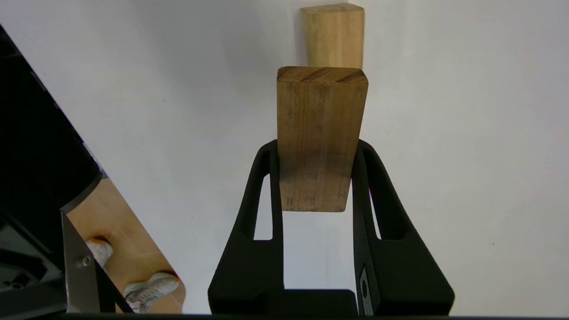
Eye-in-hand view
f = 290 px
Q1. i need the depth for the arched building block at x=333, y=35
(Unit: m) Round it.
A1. 0.17 m.

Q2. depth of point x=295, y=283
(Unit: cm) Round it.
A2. 33 cm.

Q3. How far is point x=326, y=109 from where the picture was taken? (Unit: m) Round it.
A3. 0.11 m.

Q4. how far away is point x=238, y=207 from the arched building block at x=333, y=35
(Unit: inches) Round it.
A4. 7 in.

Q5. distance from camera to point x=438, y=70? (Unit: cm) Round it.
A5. 23 cm.

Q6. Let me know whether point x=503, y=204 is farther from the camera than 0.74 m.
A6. No.

